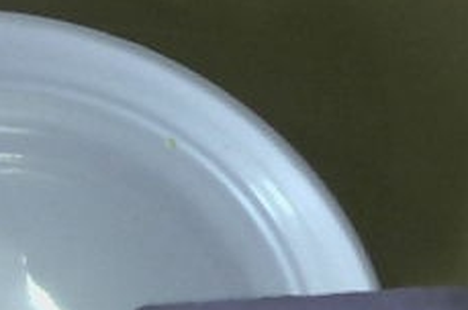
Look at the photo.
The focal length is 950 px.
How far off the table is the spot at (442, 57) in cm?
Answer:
0.0 centimetres.
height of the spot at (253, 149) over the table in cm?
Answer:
1.7 centimetres.
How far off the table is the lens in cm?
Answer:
23.3 centimetres.
